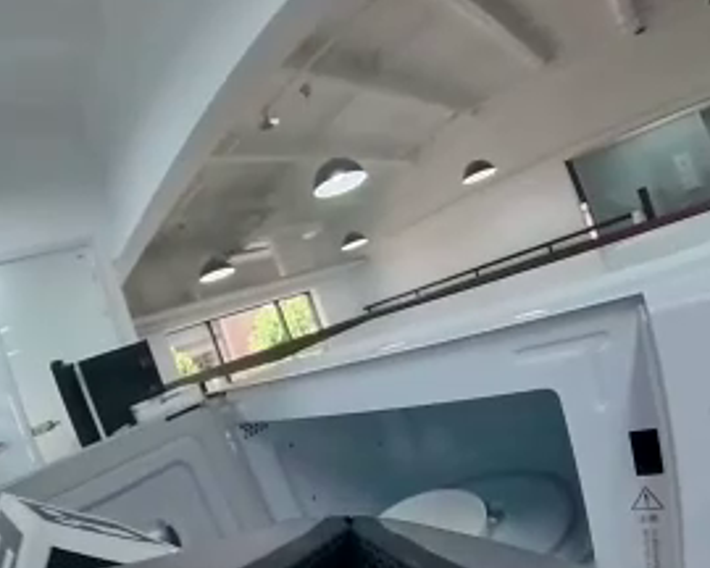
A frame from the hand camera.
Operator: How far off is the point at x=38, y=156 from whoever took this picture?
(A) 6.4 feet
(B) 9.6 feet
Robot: (B) 9.6 feet
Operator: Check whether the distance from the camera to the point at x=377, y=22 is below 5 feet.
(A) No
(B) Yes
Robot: (A) No
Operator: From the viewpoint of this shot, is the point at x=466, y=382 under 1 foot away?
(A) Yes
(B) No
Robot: (A) Yes
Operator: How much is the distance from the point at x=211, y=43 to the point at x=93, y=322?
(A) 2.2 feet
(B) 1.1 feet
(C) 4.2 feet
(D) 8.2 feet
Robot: (D) 8.2 feet
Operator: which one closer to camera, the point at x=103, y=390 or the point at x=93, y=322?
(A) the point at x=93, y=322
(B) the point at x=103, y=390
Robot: (B) the point at x=103, y=390
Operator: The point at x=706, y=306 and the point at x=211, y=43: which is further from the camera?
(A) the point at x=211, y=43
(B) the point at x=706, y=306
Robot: (A) the point at x=211, y=43
